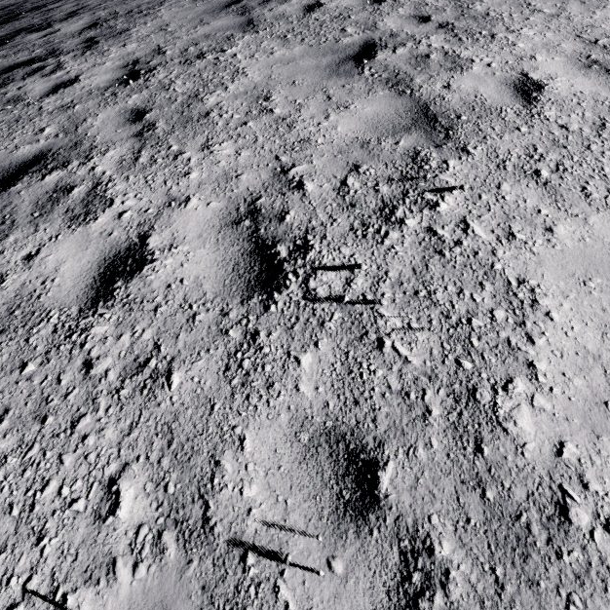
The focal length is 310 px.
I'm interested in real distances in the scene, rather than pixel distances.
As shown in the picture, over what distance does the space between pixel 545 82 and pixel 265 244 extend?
3.43 m

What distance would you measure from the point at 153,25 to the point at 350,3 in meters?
3.59

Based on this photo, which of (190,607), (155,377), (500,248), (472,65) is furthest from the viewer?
(472,65)

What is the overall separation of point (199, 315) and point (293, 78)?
324 centimetres

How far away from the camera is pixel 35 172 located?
9.76 feet

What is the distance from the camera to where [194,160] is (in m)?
2.88

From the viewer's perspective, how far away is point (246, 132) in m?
3.08

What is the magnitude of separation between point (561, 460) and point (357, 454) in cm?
90

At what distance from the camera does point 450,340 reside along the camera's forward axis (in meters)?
1.72

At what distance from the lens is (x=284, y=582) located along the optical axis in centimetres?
123

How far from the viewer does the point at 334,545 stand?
4.21ft

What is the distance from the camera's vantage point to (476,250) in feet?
6.72

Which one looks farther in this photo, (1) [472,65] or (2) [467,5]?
(2) [467,5]

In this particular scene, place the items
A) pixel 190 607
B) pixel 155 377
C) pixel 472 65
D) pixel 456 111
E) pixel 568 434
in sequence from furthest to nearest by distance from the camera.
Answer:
pixel 472 65 > pixel 456 111 > pixel 155 377 > pixel 568 434 > pixel 190 607

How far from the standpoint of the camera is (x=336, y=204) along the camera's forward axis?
7.88 ft

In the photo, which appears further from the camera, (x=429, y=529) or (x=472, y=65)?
(x=472, y=65)

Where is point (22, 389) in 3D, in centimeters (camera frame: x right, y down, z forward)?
(-158, 47, 176)

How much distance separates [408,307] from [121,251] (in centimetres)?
207

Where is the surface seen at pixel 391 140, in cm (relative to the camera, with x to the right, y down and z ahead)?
(78, -148, 280)

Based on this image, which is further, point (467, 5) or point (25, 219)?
point (467, 5)

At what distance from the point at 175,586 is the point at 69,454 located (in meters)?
0.81

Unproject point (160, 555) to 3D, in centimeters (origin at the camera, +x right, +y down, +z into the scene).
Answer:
(-60, 105, 131)

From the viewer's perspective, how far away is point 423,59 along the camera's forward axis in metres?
3.63
